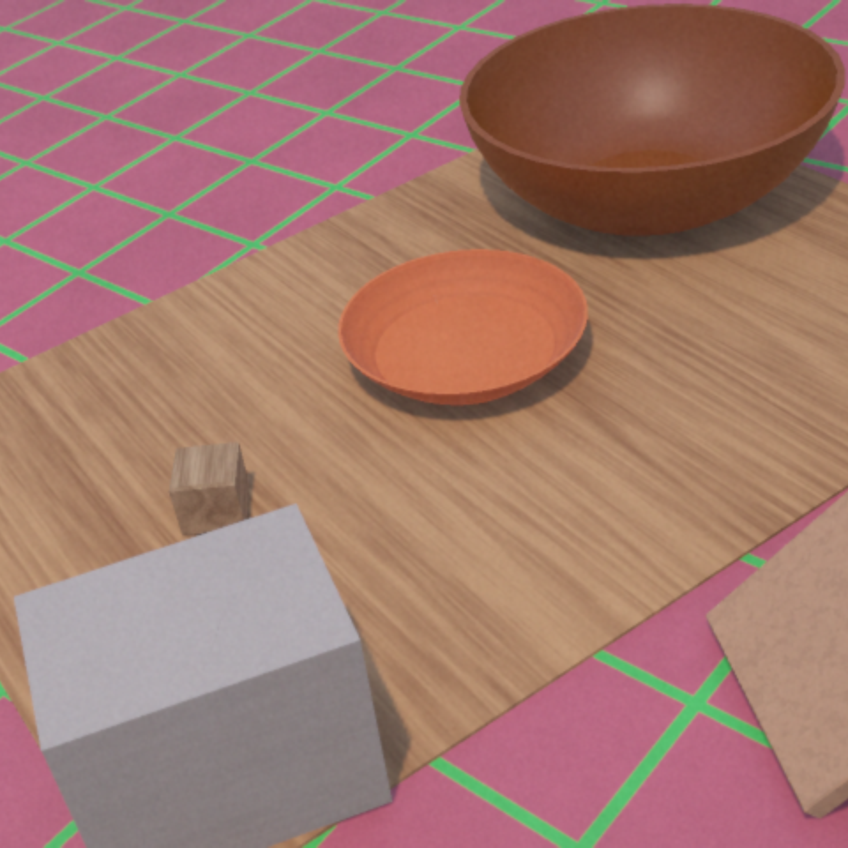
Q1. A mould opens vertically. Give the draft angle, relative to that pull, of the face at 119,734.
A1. ~1 deg.

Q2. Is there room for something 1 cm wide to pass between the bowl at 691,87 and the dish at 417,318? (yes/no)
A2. Yes.

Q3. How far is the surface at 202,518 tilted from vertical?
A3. ~0 deg.

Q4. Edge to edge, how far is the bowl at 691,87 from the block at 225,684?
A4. ~20 cm.

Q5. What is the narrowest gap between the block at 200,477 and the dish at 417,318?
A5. ~5 cm.

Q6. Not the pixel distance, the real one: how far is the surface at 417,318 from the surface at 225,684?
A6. ~23 cm.

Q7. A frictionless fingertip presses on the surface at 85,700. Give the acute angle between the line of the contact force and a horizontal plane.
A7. ~90 deg.

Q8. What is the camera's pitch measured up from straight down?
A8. ~51 deg.

